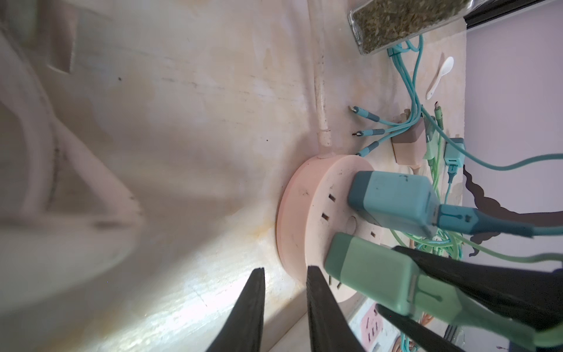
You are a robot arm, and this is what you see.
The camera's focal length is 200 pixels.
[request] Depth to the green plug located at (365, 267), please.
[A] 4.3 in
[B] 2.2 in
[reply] A
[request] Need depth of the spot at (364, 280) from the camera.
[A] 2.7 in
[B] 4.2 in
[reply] B
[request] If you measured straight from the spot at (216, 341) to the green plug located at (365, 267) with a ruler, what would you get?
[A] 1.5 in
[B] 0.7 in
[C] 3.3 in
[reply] C
